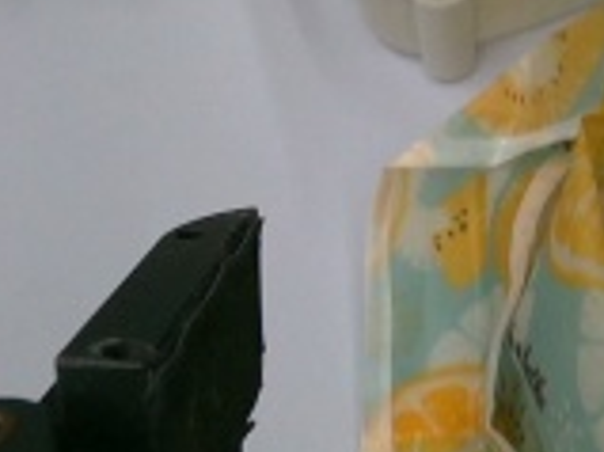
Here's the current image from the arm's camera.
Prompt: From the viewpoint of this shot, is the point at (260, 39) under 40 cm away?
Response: yes

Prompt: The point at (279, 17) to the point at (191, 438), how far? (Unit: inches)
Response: They're about 8.3 in apart.

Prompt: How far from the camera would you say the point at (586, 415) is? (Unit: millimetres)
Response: 141 mm, roughly.

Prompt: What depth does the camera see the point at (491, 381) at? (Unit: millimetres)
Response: 180 mm, roughly.

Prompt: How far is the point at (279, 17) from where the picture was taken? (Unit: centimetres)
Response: I'd say 26.9 cm.

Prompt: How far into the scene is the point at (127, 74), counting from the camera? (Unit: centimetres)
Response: It's 27.2 cm away.

